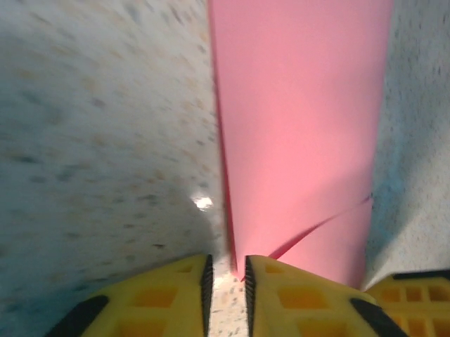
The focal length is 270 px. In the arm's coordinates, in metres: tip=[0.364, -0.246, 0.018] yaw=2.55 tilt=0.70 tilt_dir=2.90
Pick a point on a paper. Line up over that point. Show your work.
Paper: pixel (301, 127)
Spot straight below the gripper: (217, 260)
Offset right in the picture: about 0.041 m
Offset up in the picture: about 0.045 m
Picture right, in the arm's axes = (cos(yaw), sin(yaw)) = (cos(2.55), sin(2.55)) = (-0.830, 0.558)
Picture up, in the arm's axes = (-sin(yaw), cos(yaw)) = (-0.558, -0.830)
Move = offset right * picture right + offset up * picture up = 0.041 * (-0.830, 0.558) + 0.045 * (-0.558, -0.830) = (-0.059, -0.014) m
Goal = tip + move = (0.364, -0.246) + (-0.059, -0.014) = (0.305, -0.260) m
Distance to move = sqrt((-0.059)^2 + (-0.014)^2) = 0.061 m
Lined up before the move (within 0.02 m)? 0.061 >= 0.02, so no
